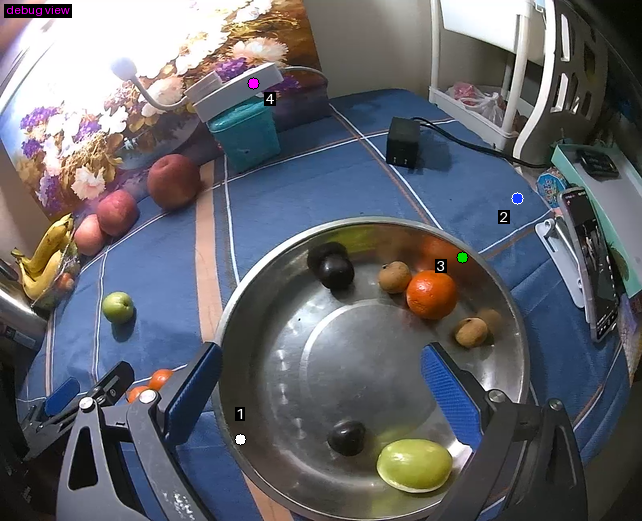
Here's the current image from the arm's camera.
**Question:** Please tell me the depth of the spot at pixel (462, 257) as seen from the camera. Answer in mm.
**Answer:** 170

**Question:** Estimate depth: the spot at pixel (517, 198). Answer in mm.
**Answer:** 220

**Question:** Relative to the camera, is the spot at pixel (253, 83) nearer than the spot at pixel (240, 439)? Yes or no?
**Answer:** no

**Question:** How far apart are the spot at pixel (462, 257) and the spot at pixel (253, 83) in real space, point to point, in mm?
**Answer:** 291

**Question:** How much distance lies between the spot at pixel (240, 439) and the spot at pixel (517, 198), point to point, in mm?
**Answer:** 371

